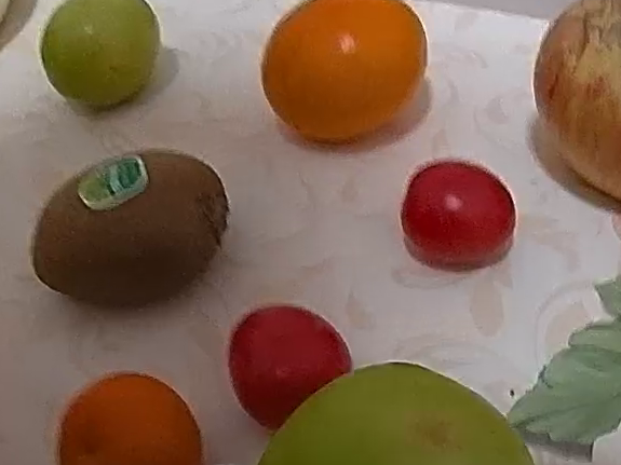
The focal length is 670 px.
**Question:** Please report the distance between the lens and the kiwi. Report lengths in inches.
**Answer:** By my estimate, the kiwi is 6.8 inches from the camera.

**Question:** What would you say the width of the reddish apple near <455, 213> is, in inches?
**Answer:** A gripper closing on the reddish apple near <455, 213> needs an opening of about 1.3 inches.

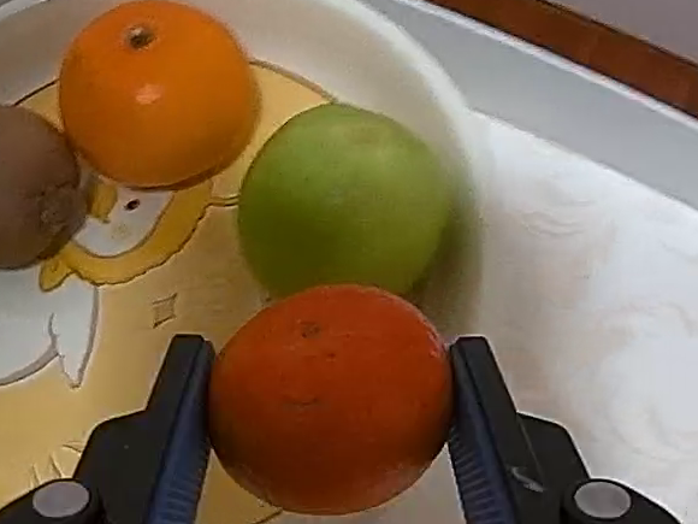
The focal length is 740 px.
**Question:** Please report the distance between the lens and the small orange near <157, 82>. Report lengths in inches.
**Answer:** By my estimate, the small orange near <157, 82> is 7.6 inches from the camera.

**Question:** What would you say the width of the small orange near <157, 82> is, in inches?
**Answer:** A gripper closing on the small orange near <157, 82> needs an opening of about 2.2 inches.

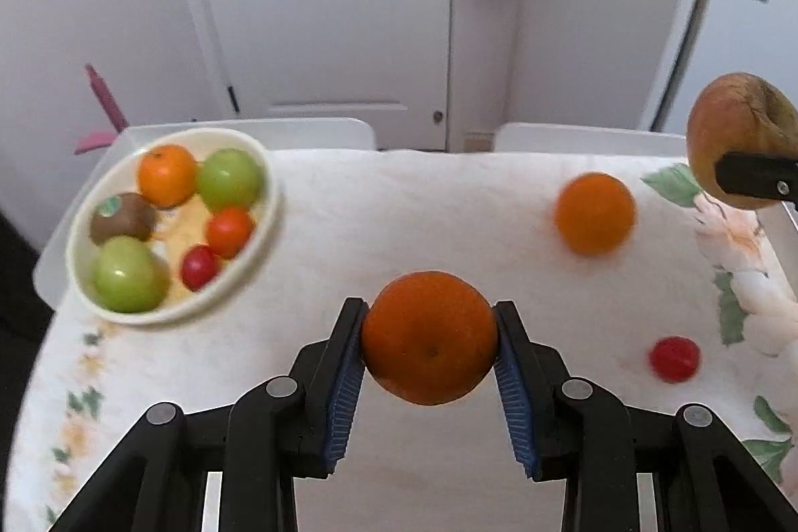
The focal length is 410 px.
**Question:** Please report the distance between the lens and the small red fruit near <676, 357>. Report lengths in inches.
**Answer:** By my estimate, the small red fruit near <676, 357> is 8.3 inches from the camera.

**Question:** What would you say the width of the orange near <427, 338> is, in inches?
**Answer:** A gripper closing on the orange near <427, 338> needs an opening of about 1.3 inches.

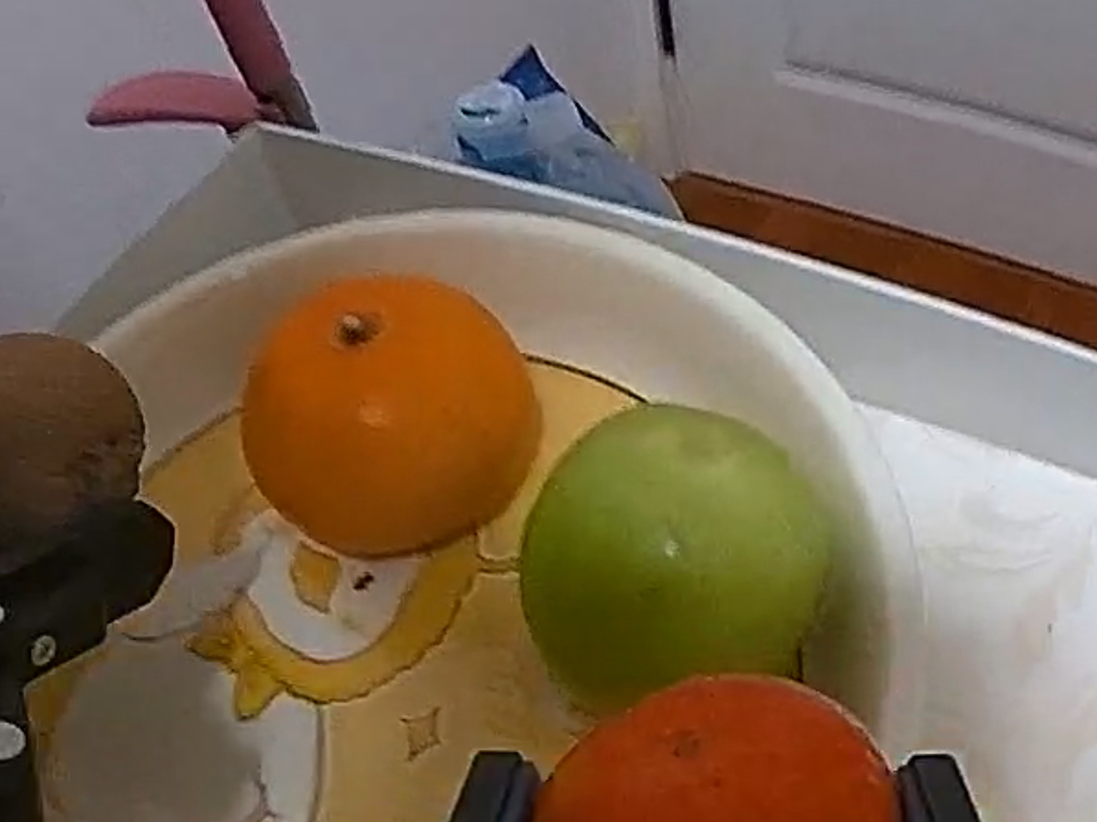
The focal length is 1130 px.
**Question:** Please report the distance between the lens and the small orange near <390, 407>. Report lengths in inches.
**Answer:** By my estimate, the small orange near <390, 407> is 7.7 inches from the camera.

